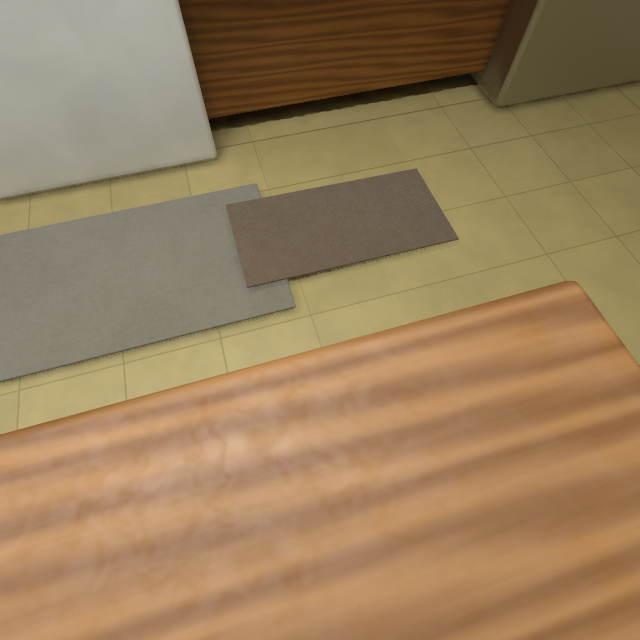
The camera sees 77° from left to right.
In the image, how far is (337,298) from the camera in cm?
144.8

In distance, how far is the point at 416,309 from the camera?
1430mm

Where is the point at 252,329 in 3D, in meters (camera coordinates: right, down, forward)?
(-0.233, 0.033, 1.383)

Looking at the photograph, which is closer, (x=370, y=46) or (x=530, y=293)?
(x=530, y=293)

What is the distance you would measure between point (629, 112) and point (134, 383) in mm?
2569

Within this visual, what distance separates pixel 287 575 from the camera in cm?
33.9

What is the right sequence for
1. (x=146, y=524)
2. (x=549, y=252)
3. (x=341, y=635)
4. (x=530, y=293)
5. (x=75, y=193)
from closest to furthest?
1. (x=341, y=635)
2. (x=146, y=524)
3. (x=530, y=293)
4. (x=549, y=252)
5. (x=75, y=193)

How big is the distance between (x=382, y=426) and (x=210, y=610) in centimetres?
21.3

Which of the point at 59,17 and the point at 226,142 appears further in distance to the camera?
the point at 226,142

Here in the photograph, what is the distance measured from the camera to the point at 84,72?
1351mm

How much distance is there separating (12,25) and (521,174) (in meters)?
1.913

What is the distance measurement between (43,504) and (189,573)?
5.89 inches

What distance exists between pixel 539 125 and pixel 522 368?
6.530 feet

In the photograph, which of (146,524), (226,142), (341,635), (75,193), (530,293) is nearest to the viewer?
(341,635)

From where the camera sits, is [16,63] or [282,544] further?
[16,63]

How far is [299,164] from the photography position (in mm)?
1784

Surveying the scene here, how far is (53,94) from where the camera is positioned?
138.0 cm

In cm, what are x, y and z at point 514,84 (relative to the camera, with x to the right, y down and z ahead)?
(91.9, -111.2, 189.1)

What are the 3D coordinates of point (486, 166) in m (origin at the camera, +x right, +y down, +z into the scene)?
(0.746, -0.687, 1.793)

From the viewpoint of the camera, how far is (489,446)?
1.286 ft

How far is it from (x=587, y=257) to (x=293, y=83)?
1.417 metres

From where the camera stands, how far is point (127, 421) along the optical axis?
0.399 m

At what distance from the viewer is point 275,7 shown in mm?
1494
